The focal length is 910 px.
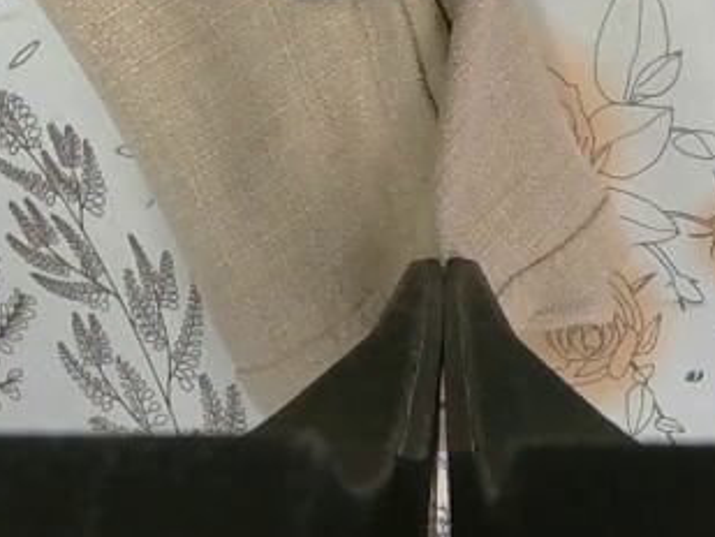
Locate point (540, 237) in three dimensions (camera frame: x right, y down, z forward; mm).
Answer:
(34, -6, 168)

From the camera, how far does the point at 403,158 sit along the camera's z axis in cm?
16.6

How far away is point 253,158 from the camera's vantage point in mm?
161

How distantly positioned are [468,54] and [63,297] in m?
0.10

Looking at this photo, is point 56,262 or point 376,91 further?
point 56,262

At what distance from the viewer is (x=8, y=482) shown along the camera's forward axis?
3.6 cm

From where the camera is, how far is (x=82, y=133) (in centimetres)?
18.8

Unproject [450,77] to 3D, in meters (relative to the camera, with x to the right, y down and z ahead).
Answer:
(0.017, -0.034, 0.160)

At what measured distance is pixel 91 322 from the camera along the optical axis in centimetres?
20.2

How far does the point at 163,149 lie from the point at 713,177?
0.343 feet

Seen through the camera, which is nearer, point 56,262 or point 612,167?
point 612,167

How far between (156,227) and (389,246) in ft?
0.17

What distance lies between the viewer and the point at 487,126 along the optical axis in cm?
16.0

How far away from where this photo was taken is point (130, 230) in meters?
0.19

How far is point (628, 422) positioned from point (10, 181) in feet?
0.45

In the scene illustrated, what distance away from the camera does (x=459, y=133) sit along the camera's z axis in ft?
0.52

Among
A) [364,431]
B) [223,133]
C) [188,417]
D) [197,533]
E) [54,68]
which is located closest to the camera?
[197,533]

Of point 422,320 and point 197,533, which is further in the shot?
point 422,320

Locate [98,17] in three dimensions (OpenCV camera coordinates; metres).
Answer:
(-0.043, -0.042, 0.153)

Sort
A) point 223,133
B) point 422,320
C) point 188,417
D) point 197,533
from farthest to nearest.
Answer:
point 188,417, point 223,133, point 422,320, point 197,533

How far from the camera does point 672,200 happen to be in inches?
6.92

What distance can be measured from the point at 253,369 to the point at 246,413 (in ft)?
0.09

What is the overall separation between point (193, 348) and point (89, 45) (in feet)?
0.23
